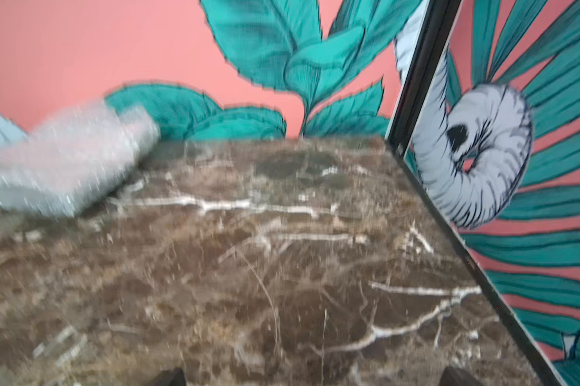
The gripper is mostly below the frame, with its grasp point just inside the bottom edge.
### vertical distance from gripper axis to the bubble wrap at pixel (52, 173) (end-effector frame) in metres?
0.016 m up

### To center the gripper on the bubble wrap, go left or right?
Left

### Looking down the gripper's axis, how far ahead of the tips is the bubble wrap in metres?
0.211 m

